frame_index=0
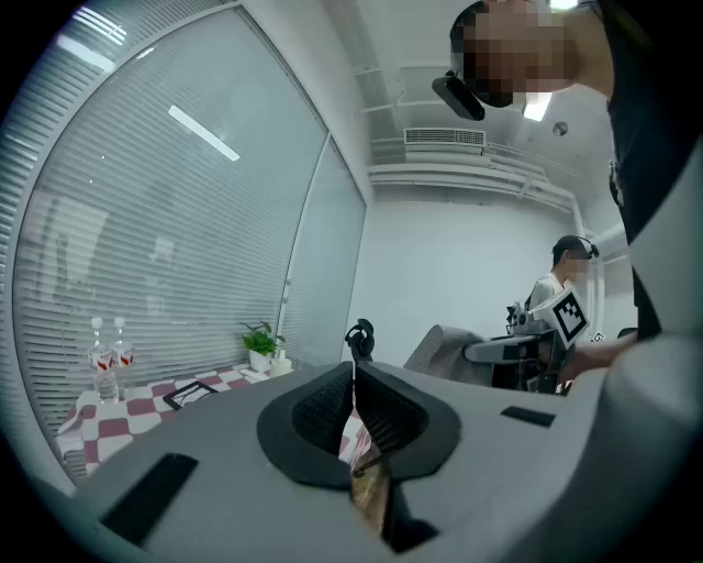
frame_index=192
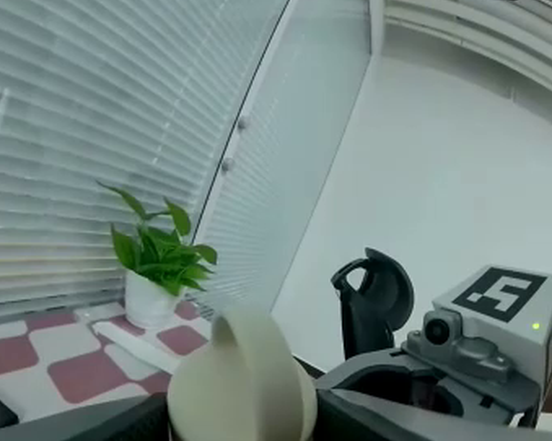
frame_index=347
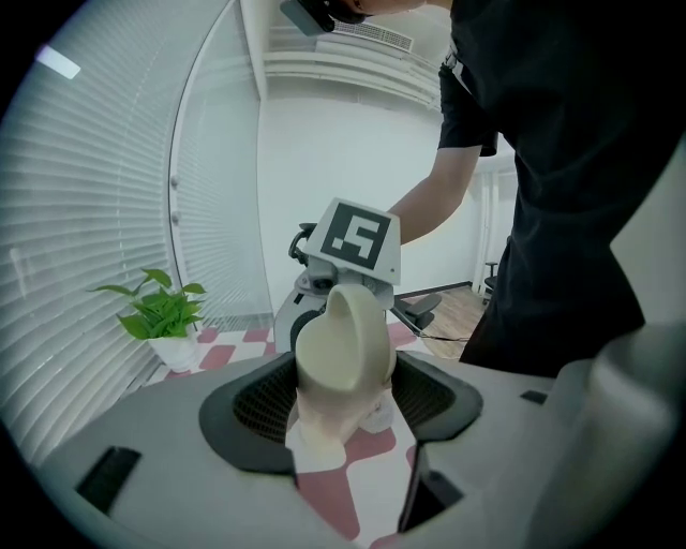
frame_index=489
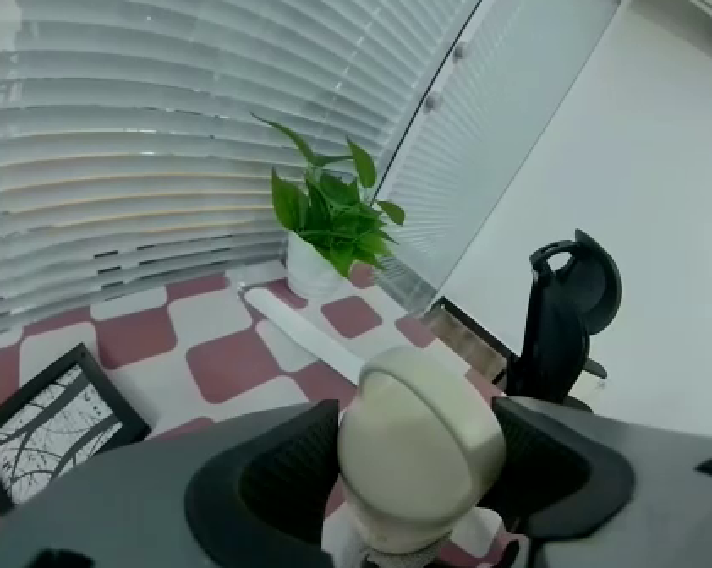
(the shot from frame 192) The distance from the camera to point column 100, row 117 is 0.31 metres.
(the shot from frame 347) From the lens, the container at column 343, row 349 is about 0.09 metres away.
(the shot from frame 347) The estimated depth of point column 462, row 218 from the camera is 2.04 metres.
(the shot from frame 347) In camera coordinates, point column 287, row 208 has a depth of 1.43 metres.
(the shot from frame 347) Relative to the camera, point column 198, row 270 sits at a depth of 0.47 metres.
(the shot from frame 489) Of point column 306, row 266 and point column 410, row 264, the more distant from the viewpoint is point column 410, row 264.
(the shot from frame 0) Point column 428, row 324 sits 1.70 metres from the camera.
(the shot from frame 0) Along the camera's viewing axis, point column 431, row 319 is 1.70 metres out.
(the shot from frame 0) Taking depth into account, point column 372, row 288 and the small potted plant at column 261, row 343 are 1.44 metres apart.
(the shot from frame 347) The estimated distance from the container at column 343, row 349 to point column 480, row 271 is 3.00 metres.
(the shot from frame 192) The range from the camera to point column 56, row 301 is 0.29 metres.
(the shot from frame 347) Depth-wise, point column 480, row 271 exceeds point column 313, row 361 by 2.05 metres.
